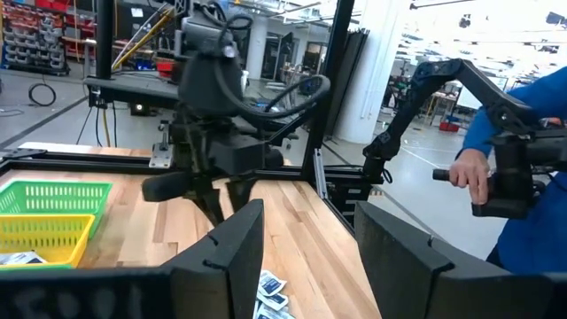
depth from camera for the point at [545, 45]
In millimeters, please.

Looks like 3838 millimeters.

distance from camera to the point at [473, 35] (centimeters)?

Close to 417.9 centimeters.

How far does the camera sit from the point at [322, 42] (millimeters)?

The point at [322, 42] sits about 4059 millimeters away.

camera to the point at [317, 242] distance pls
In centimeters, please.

The point at [317, 242] sits about 58.5 centimeters away.

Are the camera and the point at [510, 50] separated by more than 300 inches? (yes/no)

no

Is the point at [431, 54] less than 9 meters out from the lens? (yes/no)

yes

